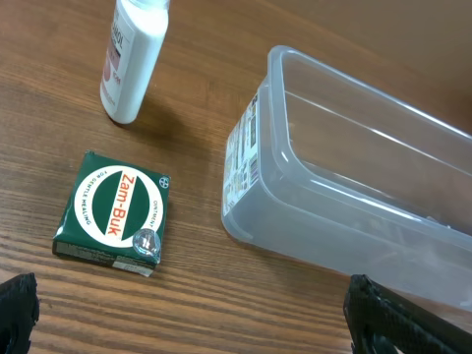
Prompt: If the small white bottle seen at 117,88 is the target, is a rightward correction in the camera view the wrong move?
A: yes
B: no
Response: A

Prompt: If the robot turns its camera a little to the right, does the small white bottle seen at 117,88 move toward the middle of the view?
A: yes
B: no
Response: B

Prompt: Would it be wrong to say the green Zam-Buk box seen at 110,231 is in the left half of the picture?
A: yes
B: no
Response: B

